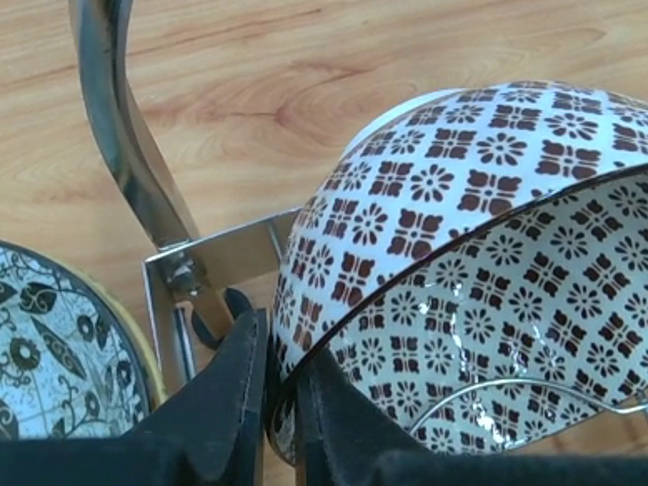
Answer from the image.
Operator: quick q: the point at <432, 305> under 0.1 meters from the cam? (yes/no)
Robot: no
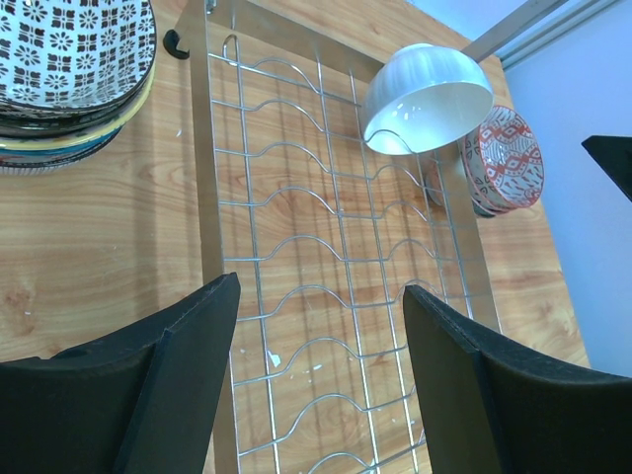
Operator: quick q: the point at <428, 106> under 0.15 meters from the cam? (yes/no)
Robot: no
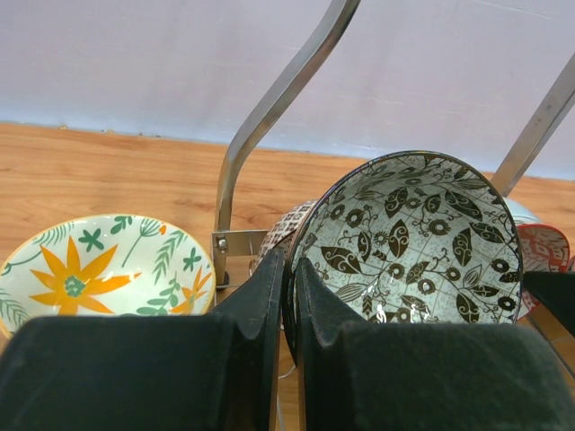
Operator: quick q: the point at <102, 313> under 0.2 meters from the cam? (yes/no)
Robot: no
